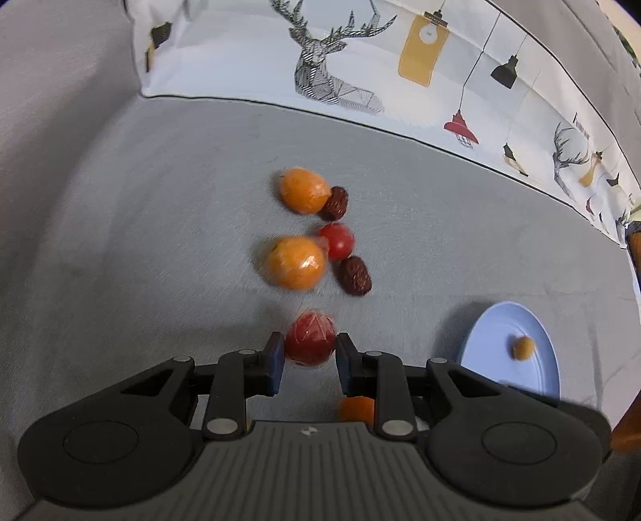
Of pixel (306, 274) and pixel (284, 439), pixel (284, 439) is higher.
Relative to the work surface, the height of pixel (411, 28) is 101 millimetres.
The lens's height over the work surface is 203 millimetres.
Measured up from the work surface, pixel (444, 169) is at 0 millimetres.
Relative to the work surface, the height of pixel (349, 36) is 56 millimetres.
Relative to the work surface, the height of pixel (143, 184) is 0 millimetres.
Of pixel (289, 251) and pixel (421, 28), pixel (421, 28) is higher.
